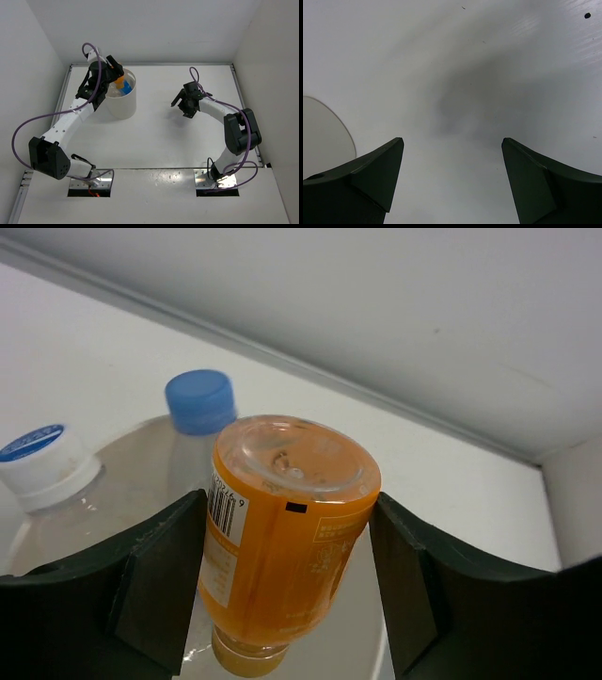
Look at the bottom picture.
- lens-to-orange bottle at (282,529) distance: 11.3 centimetres
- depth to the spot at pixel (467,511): 64.6 centimetres
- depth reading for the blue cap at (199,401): 16.8 centimetres
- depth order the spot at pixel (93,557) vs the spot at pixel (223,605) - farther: the spot at pixel (223,605)
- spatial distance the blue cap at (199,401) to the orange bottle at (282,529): 8.4 centimetres
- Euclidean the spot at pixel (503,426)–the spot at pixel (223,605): 75.5 centimetres
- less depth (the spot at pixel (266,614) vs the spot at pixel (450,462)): the spot at pixel (266,614)
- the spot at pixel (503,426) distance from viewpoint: 74.1 centimetres
